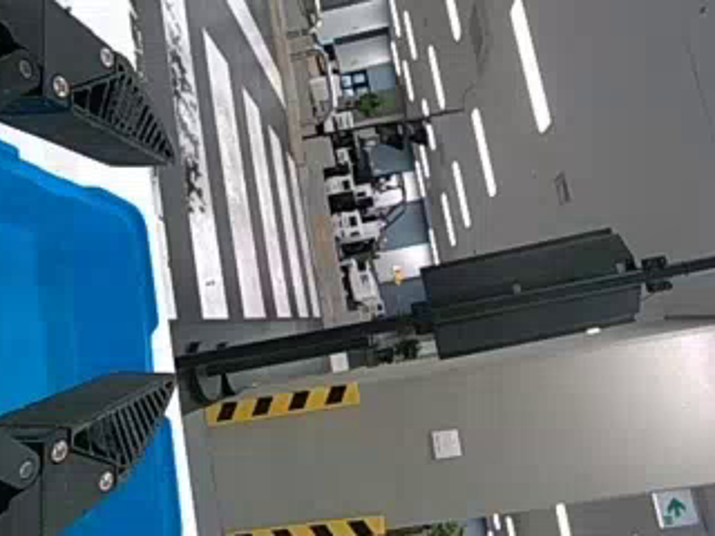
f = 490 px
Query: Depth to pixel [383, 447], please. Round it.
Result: 235 centimeters
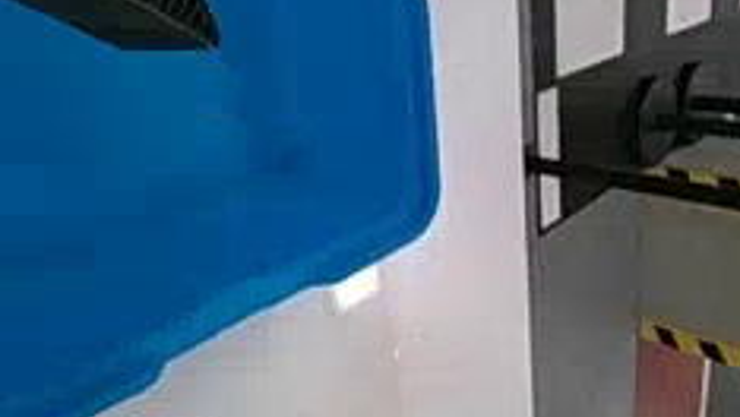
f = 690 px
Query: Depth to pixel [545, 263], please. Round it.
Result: 207 centimeters
